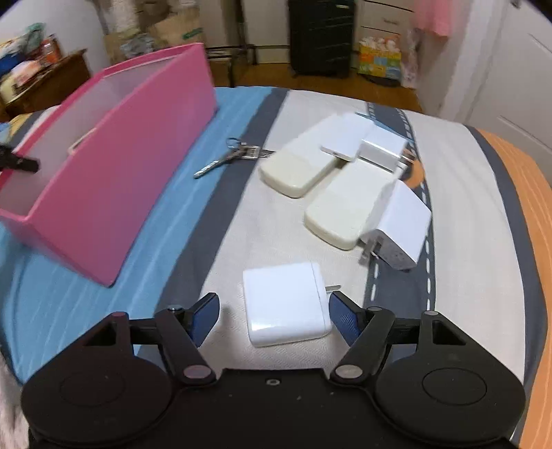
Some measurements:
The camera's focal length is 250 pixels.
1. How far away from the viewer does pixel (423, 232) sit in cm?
17.7
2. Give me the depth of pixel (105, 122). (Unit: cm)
14.5
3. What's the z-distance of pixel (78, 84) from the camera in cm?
82.2
